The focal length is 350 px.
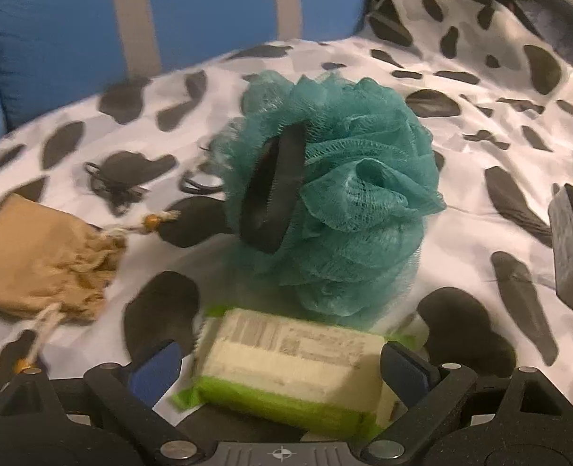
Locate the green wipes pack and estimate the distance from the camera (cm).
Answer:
(291, 368), 14.6 cm

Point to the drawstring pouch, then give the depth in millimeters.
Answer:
(34, 257), 188 millimeters

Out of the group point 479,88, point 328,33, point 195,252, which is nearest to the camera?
point 195,252

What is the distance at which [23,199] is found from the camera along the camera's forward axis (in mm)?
223

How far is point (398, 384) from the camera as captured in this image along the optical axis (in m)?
0.11

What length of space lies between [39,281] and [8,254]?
0.139ft

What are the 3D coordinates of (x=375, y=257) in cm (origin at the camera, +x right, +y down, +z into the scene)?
(3.9, 1.0, 14.8)

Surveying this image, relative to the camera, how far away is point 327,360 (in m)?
0.15

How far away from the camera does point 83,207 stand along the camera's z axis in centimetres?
25.1

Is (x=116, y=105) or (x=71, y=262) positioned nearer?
(x=71, y=262)

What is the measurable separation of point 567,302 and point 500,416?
0.08 m

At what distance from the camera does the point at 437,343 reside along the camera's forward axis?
0.17 m

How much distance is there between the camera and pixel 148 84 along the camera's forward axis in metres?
0.38

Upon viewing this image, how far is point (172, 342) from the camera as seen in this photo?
0.409 ft

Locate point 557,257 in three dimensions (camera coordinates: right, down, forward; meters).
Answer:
(0.119, 0.008, 0.120)

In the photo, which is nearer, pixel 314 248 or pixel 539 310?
pixel 314 248

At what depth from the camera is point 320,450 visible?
5.7 cm

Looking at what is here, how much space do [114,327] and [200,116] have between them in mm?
238

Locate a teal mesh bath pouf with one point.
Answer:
[332, 196]

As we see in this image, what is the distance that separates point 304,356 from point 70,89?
0.41m
